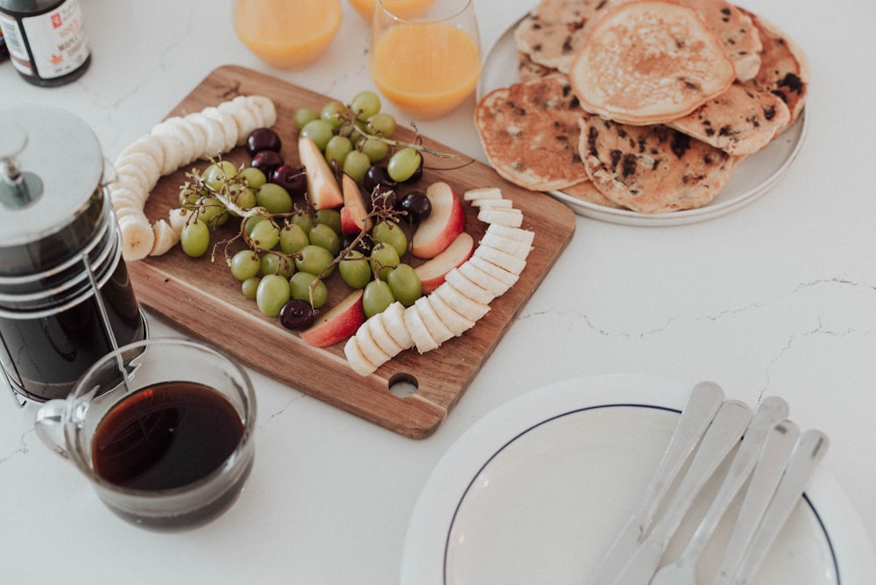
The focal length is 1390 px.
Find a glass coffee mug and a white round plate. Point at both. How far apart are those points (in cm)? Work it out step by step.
Glass coffee mug: at (158, 431), depth: about 78.5 cm
White round plate: at (724, 203), depth: about 96.5 cm
Gap across the image: about 38.2 cm
Depth gap = 96.5 - 78.5 = 18.0 cm
Straight-line distance = sqrt(gap across the image^2 + depth gap^2) = sqrt(38.2^2 + 18.0^2) = 42.2 cm
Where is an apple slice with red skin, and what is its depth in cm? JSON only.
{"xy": [439, 222], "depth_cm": 93.5}
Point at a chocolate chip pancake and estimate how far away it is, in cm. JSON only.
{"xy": [651, 167], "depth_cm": 96.7}
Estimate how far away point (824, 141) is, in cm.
102.7
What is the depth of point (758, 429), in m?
0.802
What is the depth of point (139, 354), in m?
0.785
